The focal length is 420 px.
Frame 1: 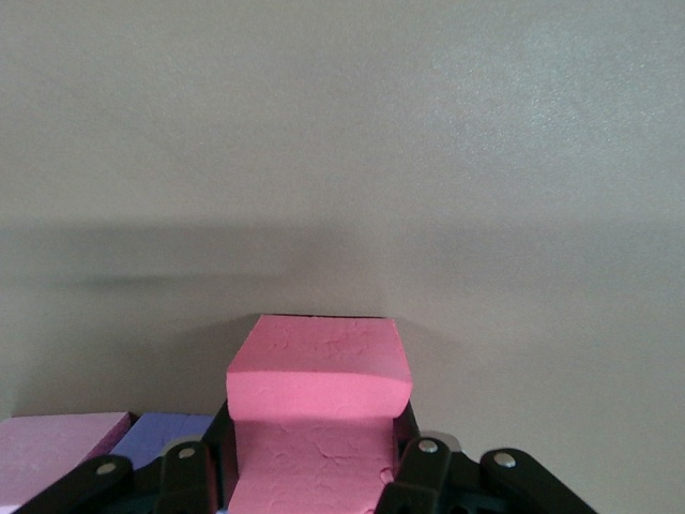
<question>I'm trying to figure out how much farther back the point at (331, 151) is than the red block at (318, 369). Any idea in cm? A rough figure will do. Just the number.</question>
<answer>5</answer>
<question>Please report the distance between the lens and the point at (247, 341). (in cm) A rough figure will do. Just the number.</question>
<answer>15</answer>
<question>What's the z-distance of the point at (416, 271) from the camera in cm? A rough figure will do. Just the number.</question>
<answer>19</answer>
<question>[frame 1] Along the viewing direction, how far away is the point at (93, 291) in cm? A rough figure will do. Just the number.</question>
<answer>19</answer>
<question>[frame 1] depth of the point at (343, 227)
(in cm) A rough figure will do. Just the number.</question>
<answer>18</answer>
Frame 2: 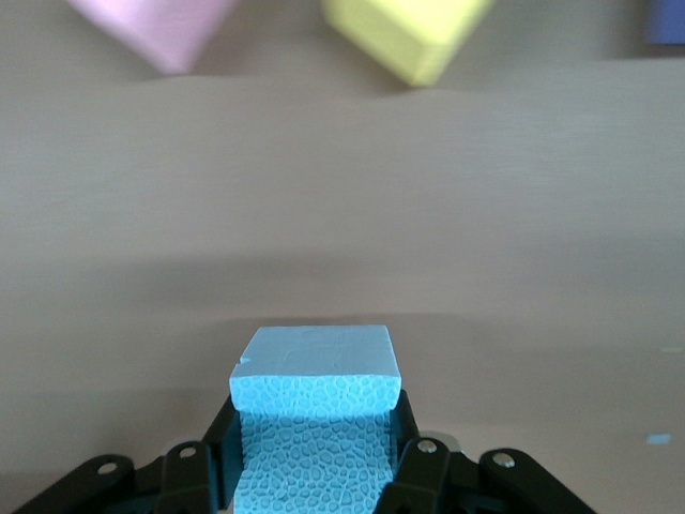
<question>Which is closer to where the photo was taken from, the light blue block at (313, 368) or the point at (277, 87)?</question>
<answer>light blue block at (313, 368)</answer>
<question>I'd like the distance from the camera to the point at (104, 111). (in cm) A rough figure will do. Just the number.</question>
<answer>24</answer>
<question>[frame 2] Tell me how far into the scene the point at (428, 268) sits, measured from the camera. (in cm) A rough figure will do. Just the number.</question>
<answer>24</answer>
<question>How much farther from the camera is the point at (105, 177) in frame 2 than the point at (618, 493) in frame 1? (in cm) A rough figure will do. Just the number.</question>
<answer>4</answer>
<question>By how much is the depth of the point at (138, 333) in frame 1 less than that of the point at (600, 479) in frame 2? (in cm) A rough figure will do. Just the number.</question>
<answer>6</answer>
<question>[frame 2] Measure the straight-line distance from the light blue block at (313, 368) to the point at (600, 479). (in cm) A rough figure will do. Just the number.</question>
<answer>22</answer>
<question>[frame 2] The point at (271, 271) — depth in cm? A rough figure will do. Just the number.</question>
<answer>25</answer>
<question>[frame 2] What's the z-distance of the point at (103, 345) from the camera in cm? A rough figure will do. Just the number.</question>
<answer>26</answer>
